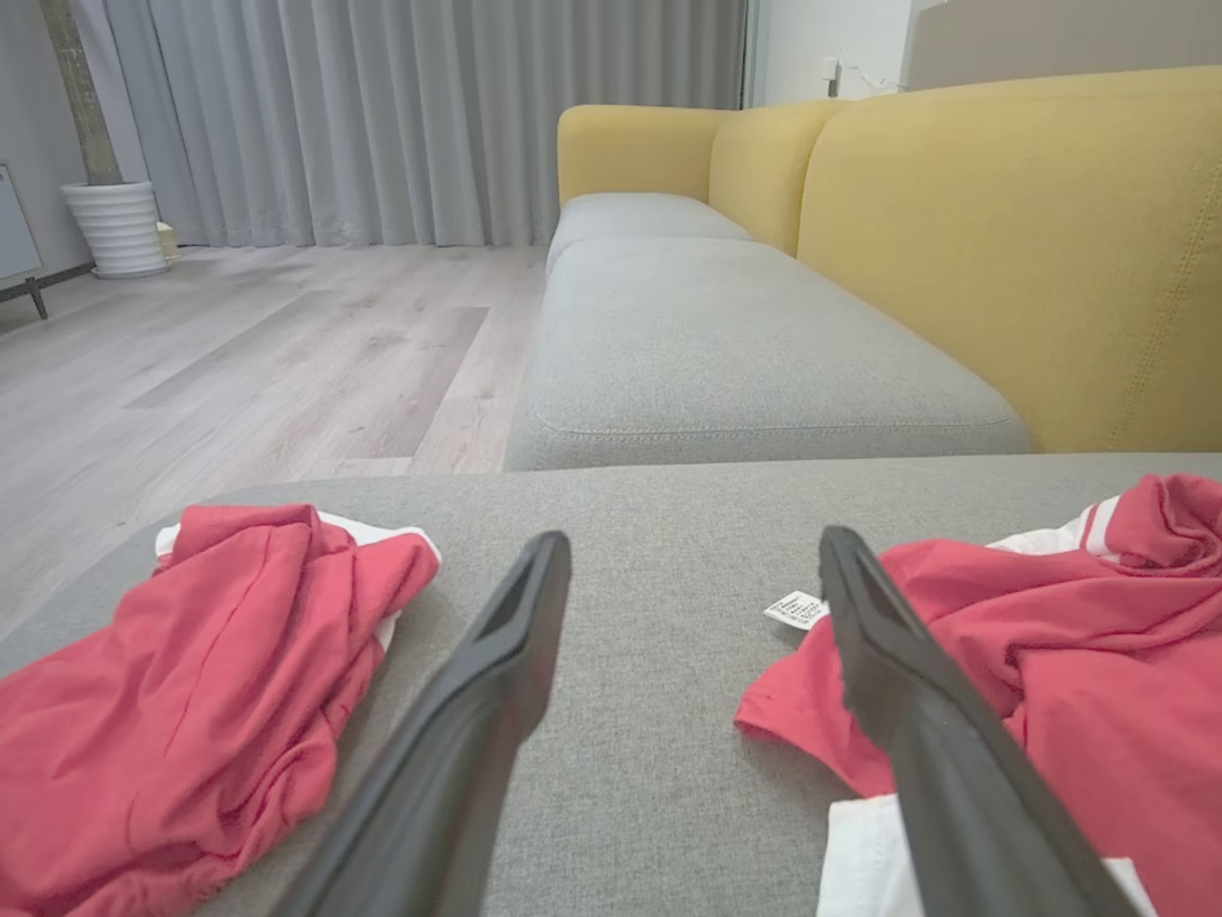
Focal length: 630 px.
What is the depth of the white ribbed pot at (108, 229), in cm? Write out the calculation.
Real size ≈ 28.2 cm
Endpoints: (83, 234), (155, 220)
Size in pixels = √((155 − 83)² + (234 − 220)²) = 73 px
Distance from the camera = focal length × real size / size in pixels = 630 × 28.2 / 73 = 243.4 cm
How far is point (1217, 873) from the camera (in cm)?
16.6
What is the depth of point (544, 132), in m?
3.30
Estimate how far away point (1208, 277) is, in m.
0.56
